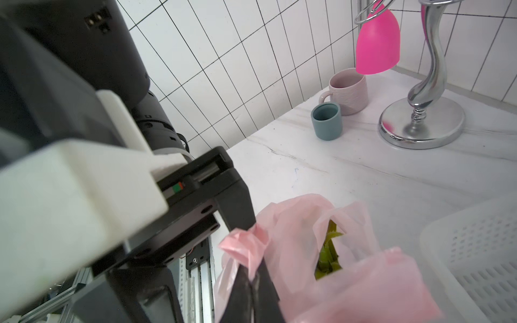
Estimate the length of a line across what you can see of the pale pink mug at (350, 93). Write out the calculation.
Real size ~ 12.4 cm
Opposite edges: (329, 81), (367, 103)
Size in the image = sqrt((367 - 329)**2 + (103 - 81)**2) = 44 px
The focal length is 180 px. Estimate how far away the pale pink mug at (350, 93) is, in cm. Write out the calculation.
Depth = focal length * real size / size in the image = 180 * 12.4 / 44 = 50.7 cm
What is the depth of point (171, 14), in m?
0.456
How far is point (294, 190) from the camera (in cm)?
47.2
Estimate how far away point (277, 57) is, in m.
0.601
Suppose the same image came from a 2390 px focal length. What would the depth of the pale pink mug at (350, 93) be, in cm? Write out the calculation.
Depth = focal length * real size / size in the image = 2390 * 12.4 / 44 = 673.5 cm
